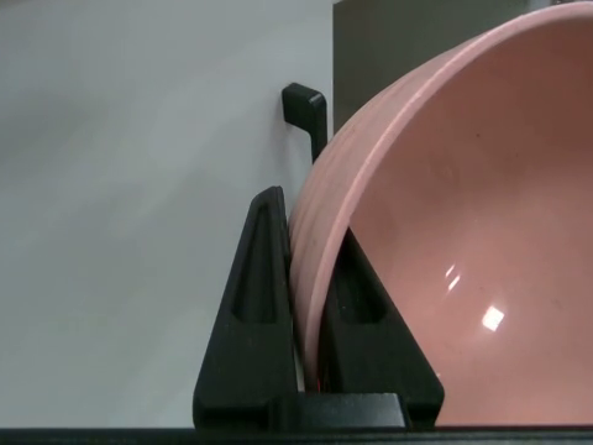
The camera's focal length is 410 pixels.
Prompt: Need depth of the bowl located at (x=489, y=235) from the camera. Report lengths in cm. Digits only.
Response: 15.9

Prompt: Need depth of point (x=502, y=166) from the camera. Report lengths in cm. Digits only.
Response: 14.6

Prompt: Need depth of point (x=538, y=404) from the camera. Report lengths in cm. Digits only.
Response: 15.2

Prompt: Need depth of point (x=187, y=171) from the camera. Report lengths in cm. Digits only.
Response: 17.0

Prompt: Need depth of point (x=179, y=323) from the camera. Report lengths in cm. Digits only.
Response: 21.1

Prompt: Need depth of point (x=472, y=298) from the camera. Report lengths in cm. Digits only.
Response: 16.1

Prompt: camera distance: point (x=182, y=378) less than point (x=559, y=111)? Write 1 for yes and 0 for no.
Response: 0

